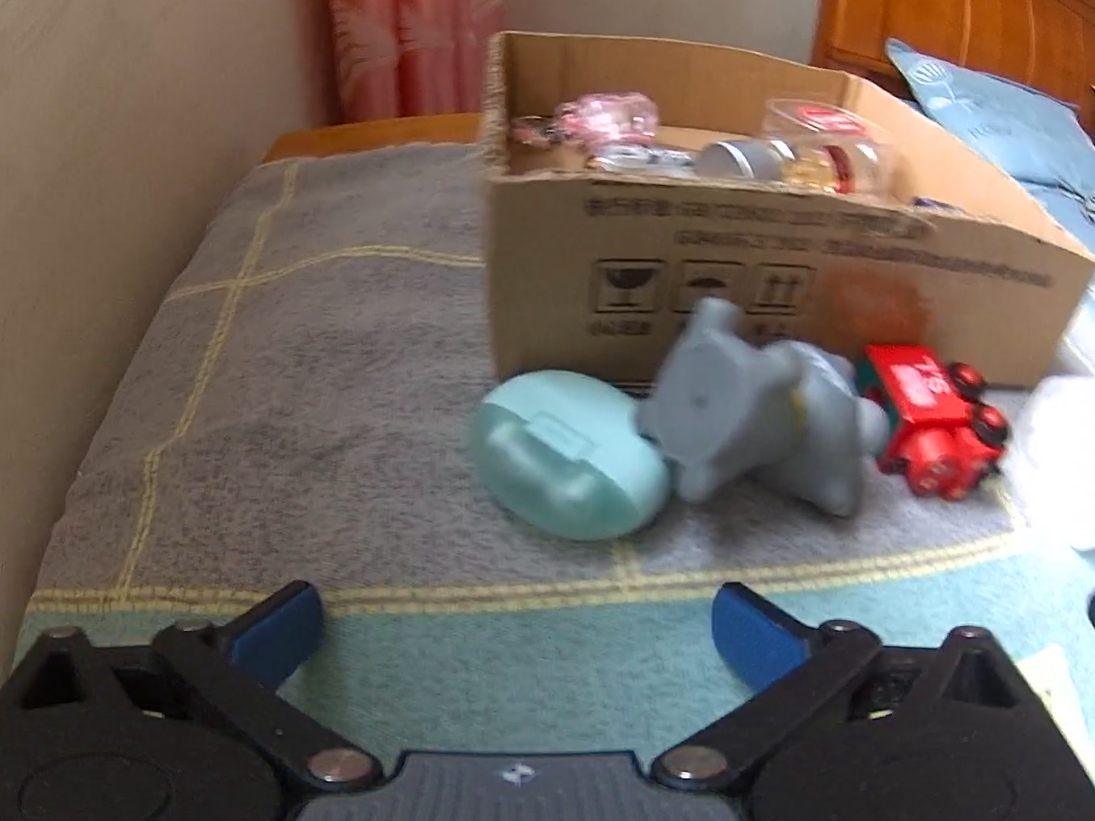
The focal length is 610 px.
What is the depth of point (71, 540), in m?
0.16
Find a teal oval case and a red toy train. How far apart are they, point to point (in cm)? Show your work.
Teal oval case: pixel (562, 454), depth ≈ 15.6 cm
Red toy train: pixel (948, 439), depth ≈ 15.9 cm
Offset across the image ≈ 12.8 cm
Depth offset = 15.9 - 15.6 = 0.3 cm
Distance = √(offset across the image² + depth offset²) = √(12.8² + 0.3²) = 12.8 cm
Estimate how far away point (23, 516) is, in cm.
15.6
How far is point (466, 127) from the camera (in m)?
0.37
